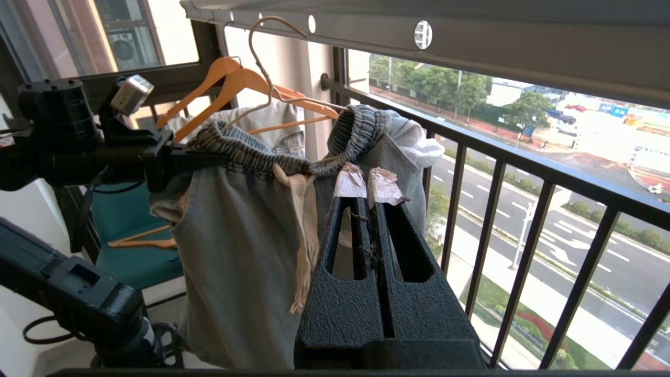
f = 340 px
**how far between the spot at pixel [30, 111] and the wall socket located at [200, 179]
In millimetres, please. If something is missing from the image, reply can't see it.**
can't see it

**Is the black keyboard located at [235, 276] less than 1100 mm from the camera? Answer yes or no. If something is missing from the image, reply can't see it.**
can't see it

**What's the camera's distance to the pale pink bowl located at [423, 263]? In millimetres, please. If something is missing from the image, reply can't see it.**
can't see it

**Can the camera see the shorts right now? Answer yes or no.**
yes

